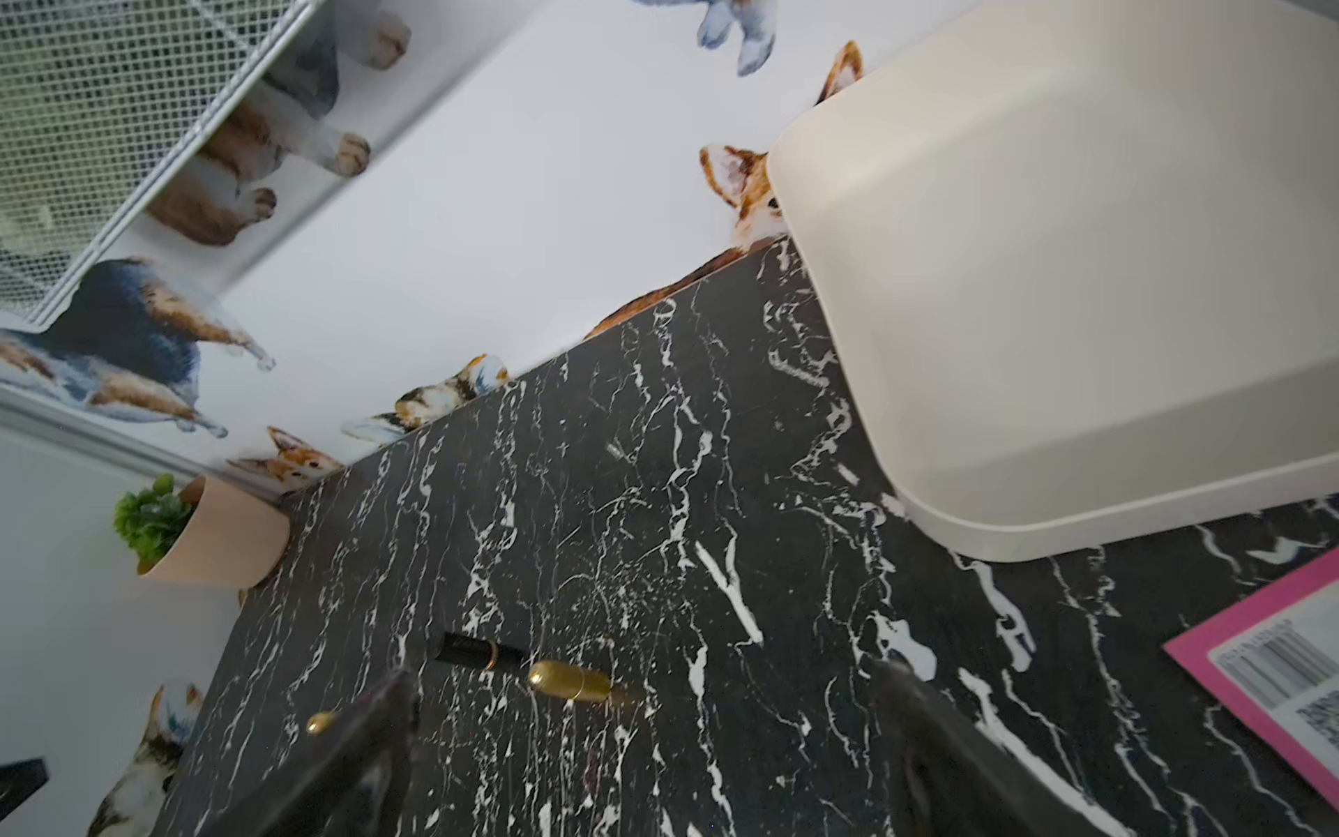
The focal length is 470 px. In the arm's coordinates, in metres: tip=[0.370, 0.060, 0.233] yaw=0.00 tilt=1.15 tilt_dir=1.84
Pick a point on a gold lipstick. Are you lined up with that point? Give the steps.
Gold lipstick: at (568, 680)
Going straight down, the gripper lands at: (864, 746)
Gap right in the picture: about -0.165 m
Gap up in the picture: about 0.034 m
Picture right, in the arm's axes = (cos(yaw), sin(yaw)) = (cos(0.00), sin(0.00)) = (1.000, 0.000)
Picture up, in the arm's axes = (-sin(yaw), cos(yaw)) = (0.000, 1.000)
Move = gap right * picture right + gap up * picture up = -0.165 * (1.000, 0.000) + 0.034 * (0.000, 1.000) = (-0.165, 0.034) m
New position = tip + move = (0.370, 0.060) + (-0.165, 0.034) = (0.205, 0.094) m
Distance to move = sqrt((-0.165)^2 + 0.034^2) = 0.168 m
Lined up (within 0.02 m)? 0.168 >= 0.02, so no
